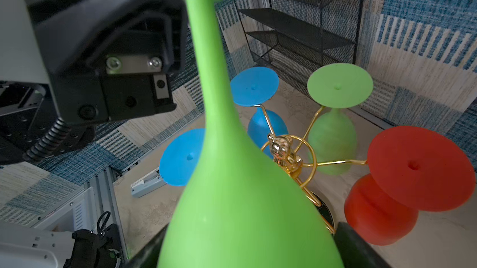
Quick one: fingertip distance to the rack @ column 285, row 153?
4.0 inches

